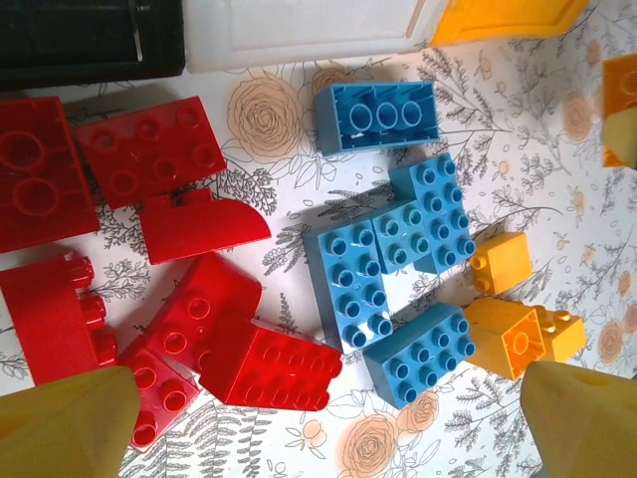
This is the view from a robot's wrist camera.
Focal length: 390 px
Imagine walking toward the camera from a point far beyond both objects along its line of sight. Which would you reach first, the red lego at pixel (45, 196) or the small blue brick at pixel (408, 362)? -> the small blue brick
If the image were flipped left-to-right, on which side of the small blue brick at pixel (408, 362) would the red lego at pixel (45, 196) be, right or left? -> right
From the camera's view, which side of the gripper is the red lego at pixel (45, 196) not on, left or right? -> right
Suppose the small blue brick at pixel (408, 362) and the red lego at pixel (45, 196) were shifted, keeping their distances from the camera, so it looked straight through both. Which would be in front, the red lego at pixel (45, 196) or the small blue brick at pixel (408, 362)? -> the red lego
